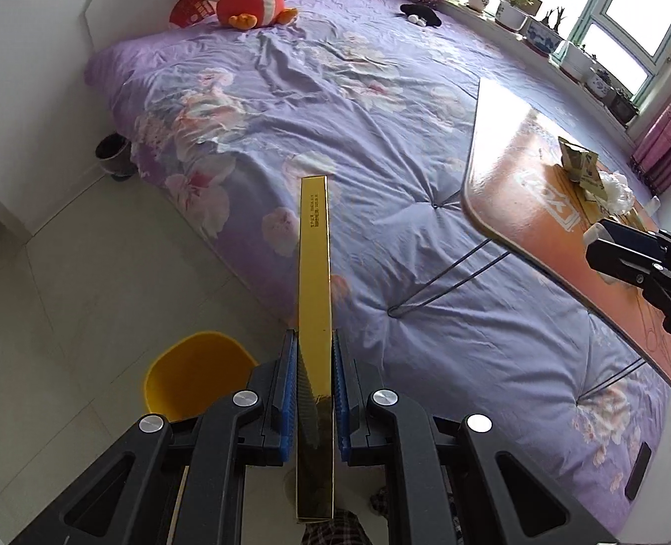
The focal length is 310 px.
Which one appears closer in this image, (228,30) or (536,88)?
(228,30)

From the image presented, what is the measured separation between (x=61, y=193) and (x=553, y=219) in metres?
1.486

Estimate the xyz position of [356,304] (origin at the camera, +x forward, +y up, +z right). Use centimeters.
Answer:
(43.5, -4.6, 3.1)

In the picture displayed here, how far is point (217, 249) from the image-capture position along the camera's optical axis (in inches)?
21.28

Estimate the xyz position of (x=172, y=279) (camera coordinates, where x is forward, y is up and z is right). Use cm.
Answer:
(87.6, -2.6, -51.7)

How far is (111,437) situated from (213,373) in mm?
483

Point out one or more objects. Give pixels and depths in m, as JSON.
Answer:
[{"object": "long gold box", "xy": [314, 264], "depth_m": 0.132}, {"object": "yellow bin", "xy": [193, 372], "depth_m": 0.560}, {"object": "small dark pot", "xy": [113, 155], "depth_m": 0.845}, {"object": "low table", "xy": [516, 195], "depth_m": 0.236}, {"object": "purple bed", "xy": [317, 101], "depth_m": 0.630}]

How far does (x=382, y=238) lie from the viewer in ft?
1.573

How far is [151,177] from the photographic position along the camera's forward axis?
564 mm

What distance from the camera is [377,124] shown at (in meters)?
0.645

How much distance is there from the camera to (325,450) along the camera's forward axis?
91 mm

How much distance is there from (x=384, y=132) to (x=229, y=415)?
0.673m

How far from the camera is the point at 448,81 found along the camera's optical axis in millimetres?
859

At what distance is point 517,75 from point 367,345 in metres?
1.591

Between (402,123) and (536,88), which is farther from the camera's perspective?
(536,88)

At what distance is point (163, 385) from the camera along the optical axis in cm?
47.6

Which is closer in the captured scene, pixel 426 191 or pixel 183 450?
pixel 183 450

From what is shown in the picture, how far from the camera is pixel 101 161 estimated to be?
83.5 cm
